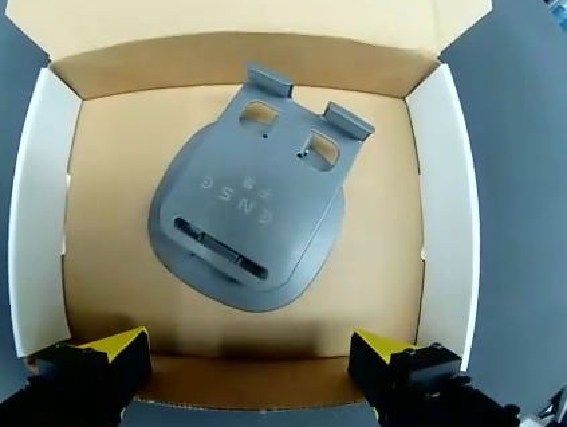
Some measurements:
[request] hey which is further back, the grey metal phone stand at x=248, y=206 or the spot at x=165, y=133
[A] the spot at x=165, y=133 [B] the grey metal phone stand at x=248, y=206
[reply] A
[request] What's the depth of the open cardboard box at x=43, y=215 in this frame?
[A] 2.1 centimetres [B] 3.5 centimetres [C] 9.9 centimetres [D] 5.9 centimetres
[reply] C
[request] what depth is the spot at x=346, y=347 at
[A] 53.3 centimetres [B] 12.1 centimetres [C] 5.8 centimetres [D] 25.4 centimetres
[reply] B
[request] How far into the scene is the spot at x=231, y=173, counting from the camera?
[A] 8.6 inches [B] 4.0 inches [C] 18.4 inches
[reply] B
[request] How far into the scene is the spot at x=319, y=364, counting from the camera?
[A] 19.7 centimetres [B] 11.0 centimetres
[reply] B
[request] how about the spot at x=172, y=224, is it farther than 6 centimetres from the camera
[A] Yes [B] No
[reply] A
